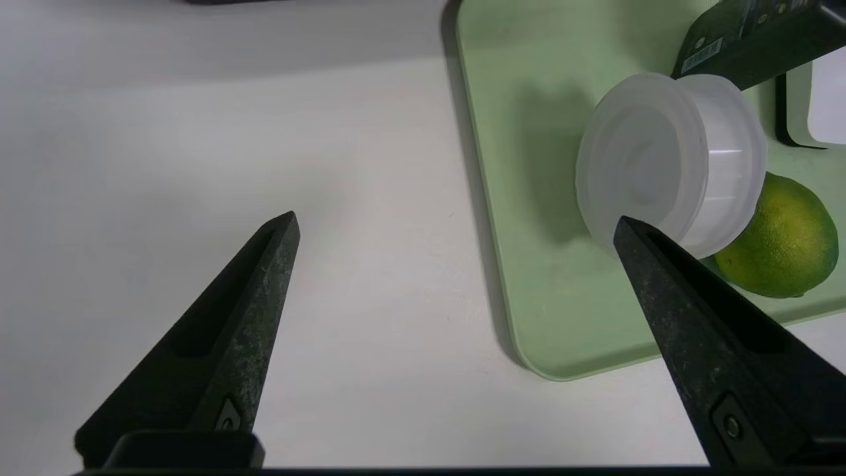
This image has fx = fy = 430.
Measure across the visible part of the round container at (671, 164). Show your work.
Actual size ≈ 10.3 cm
Edge pixels: (577, 157), (765, 170)
Apparent size = √((765 − 577)² + (170 − 157)²) = 188 px
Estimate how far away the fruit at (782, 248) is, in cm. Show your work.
Actual size ≈ 6.8 cm
Edge pixels: (755, 292), (816, 195)
Apparent size = √((816 − 755)² + (292 − 195)²) = 115 px
Depth = focal length × actual size ÷ apparent size = 430 × 6.8 ÷ 115 = 25.4 cm
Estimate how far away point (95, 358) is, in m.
0.236
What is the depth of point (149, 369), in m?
0.071
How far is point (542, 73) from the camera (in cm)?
29.5
